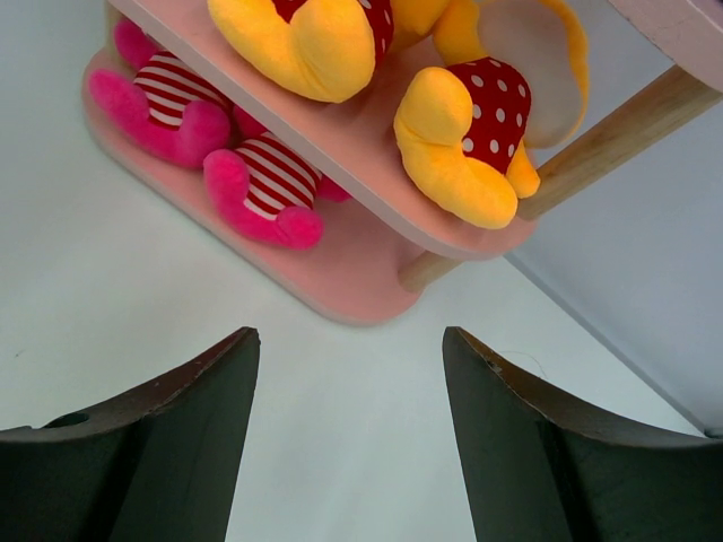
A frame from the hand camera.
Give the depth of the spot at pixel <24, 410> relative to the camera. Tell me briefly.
The spot at pixel <24, 410> lies at roughly 310 millimetres from the camera.
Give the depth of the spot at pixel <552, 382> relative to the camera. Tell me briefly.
The spot at pixel <552, 382> lies at roughly 552 millimetres from the camera.
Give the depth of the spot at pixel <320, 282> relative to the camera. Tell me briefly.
The spot at pixel <320, 282> lies at roughly 426 millimetres from the camera.
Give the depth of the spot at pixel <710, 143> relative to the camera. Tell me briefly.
The spot at pixel <710, 143> lies at roughly 414 millimetres from the camera.
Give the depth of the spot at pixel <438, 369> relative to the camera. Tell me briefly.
The spot at pixel <438, 369> lies at roughly 480 millimetres from the camera.
